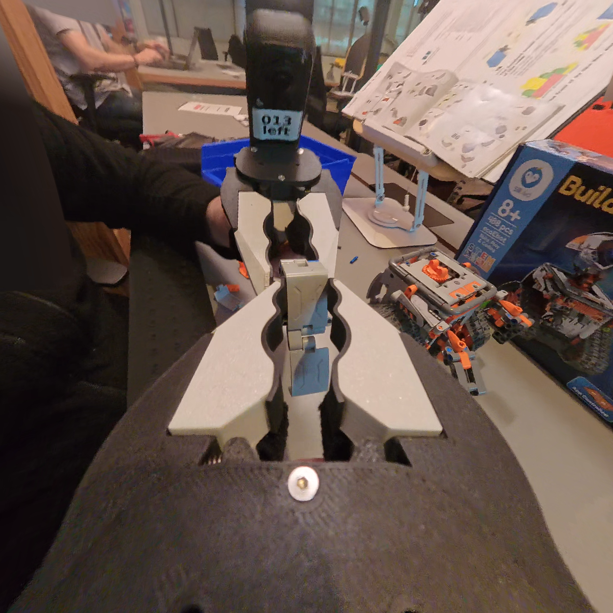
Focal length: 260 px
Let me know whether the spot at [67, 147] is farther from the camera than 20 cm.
Yep.
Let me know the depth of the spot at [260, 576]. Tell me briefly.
Its depth is about 3.9 cm.
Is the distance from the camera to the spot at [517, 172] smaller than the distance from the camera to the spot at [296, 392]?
Nope.
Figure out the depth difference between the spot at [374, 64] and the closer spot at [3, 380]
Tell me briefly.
About 79.4 cm.
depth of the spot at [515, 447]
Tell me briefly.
The depth is 28.0 cm.
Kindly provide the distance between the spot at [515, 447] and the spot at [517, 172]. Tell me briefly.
32.7 cm
